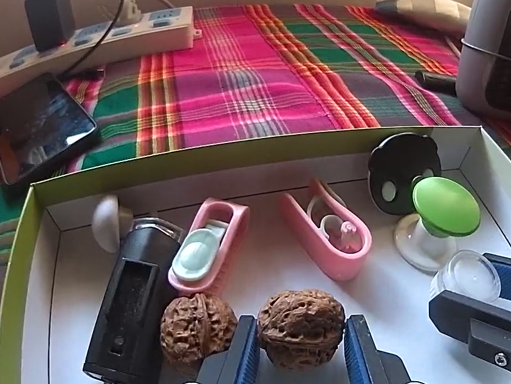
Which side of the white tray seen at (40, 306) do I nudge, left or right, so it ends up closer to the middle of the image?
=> left
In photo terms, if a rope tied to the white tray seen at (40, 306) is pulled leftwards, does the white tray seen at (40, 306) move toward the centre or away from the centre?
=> away from the centre
